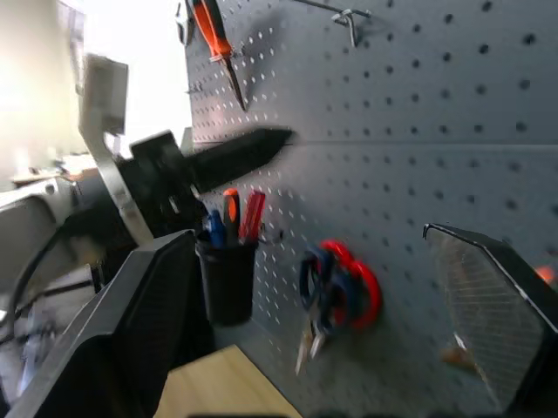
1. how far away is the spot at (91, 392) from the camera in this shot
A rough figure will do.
About 6 cm.
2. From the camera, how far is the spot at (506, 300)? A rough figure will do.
Estimated at 7 cm.
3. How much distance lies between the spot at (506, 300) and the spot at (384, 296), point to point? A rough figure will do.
Best guess: 25 cm.
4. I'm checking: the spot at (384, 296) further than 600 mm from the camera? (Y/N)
N
